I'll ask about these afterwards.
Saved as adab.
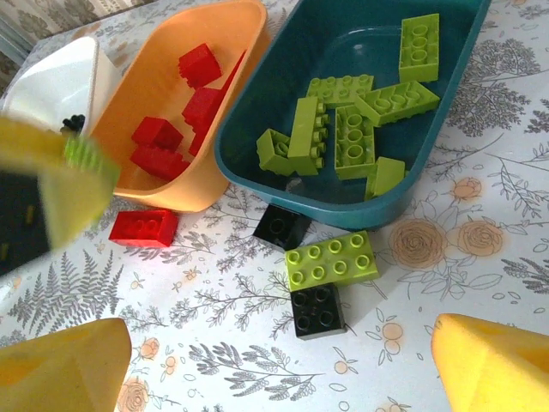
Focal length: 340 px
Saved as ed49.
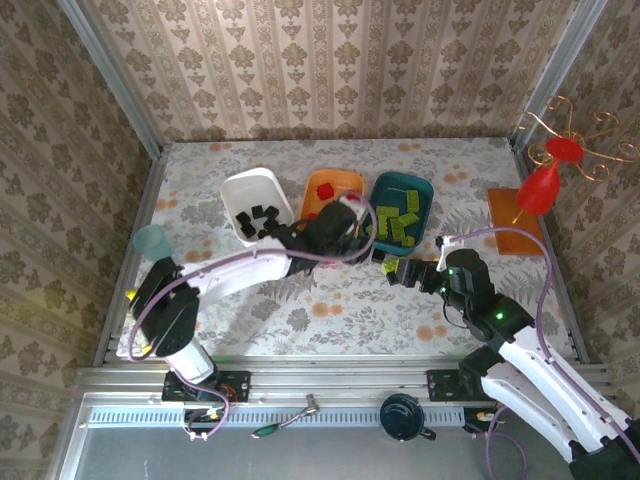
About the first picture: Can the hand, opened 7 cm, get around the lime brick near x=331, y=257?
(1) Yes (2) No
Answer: 1
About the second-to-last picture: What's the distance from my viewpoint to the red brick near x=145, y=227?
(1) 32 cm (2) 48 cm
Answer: 1
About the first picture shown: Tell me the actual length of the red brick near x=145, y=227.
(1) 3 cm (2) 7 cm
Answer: 2
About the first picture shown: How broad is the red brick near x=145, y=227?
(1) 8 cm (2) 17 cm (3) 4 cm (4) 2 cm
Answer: 3
